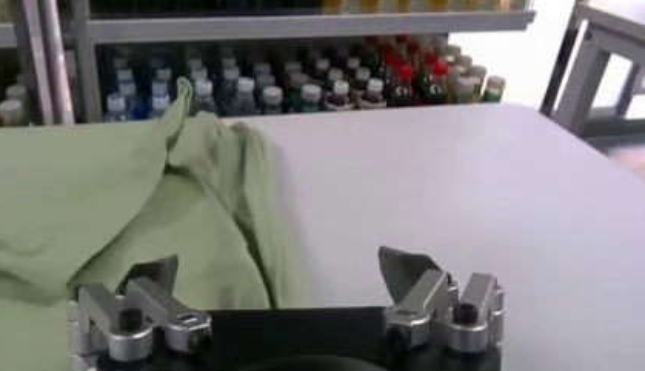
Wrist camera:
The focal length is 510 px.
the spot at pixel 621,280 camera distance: 30.7 cm
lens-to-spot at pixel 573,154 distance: 43.0 cm
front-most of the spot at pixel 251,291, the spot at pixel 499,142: the spot at pixel 251,291
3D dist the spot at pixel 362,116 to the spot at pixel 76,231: 25.5 cm
